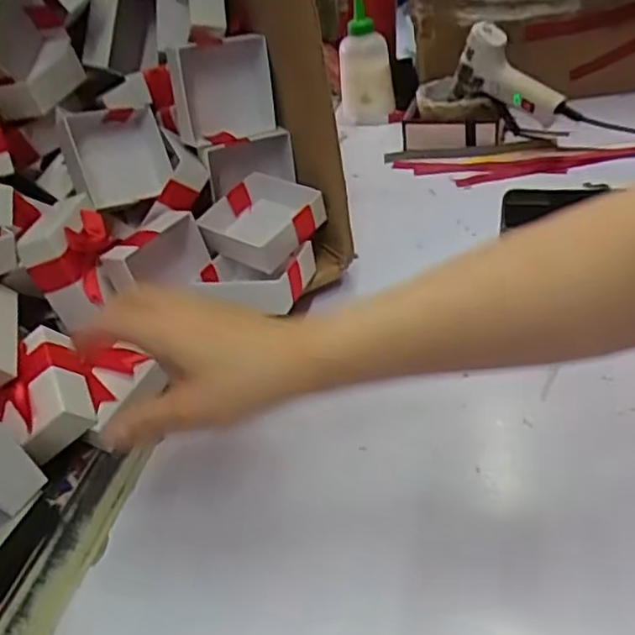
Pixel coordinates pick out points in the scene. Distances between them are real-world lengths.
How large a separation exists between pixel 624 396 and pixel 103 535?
12.42 inches

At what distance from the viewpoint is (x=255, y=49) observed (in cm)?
49.0

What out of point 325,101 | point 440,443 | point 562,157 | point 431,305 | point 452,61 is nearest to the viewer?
point 431,305

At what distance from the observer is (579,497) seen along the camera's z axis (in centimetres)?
36.4

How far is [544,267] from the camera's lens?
28.9 centimetres

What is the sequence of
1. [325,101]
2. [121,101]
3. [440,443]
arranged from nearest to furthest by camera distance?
[440,443]
[325,101]
[121,101]

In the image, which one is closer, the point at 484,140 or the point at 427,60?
the point at 484,140

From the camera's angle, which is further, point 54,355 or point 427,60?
point 427,60

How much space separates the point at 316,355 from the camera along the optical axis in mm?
311

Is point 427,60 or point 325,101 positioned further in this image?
point 427,60

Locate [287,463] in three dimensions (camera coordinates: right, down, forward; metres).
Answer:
(-0.018, 0.086, 0.400)

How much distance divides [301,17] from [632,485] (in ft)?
1.165

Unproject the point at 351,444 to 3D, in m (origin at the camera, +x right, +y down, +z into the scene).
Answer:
(0.021, 0.077, 0.408)

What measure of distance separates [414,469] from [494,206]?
0.296m

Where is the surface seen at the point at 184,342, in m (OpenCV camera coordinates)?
(-0.063, 0.012, 0.319)

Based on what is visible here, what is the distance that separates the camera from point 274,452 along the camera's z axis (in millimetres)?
403

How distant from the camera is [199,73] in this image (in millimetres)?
490

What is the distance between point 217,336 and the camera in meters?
0.315

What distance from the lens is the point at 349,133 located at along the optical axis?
0.792 m

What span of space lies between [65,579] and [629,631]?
0.919 feet

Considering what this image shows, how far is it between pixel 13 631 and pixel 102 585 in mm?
47

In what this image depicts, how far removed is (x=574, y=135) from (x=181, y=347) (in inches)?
20.54

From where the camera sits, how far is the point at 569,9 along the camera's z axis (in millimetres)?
715
